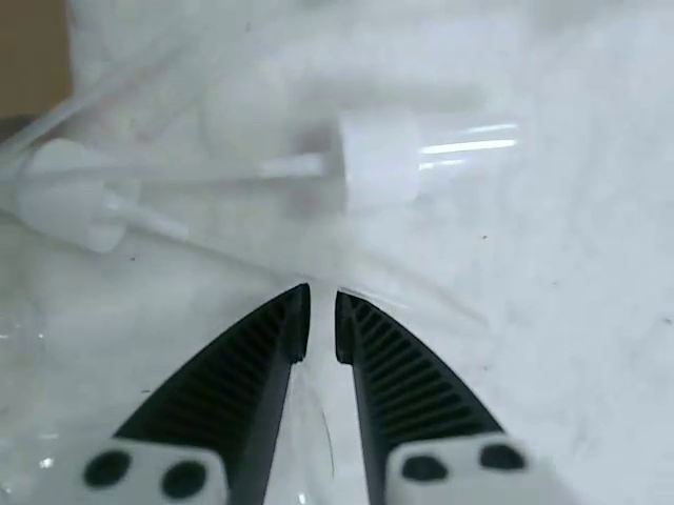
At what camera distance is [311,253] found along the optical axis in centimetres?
14.9

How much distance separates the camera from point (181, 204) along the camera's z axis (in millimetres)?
141

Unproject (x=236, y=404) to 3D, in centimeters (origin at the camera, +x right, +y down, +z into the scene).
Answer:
(-2.2, 3.0, 9.4)

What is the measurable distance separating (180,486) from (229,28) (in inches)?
4.42

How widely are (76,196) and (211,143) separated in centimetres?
4.0

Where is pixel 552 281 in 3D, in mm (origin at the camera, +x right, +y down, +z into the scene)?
(69, 9, 158)

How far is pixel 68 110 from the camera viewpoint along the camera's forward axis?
0.13 meters

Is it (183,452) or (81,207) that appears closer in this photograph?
(183,452)

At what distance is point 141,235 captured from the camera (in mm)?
141

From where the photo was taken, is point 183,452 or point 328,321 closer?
point 183,452

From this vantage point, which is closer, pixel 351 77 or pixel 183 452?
pixel 183 452

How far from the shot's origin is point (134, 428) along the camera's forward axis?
8.5 centimetres

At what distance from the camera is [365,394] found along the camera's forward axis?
10.0 centimetres

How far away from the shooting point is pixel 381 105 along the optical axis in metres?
0.14

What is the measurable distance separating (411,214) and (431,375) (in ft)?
0.20

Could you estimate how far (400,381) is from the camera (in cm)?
10.1

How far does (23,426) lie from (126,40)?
12.5cm

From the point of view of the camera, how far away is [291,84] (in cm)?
13.6

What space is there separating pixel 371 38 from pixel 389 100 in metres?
0.02

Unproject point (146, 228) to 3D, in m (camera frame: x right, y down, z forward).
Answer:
(-0.059, -0.007, 0.141)
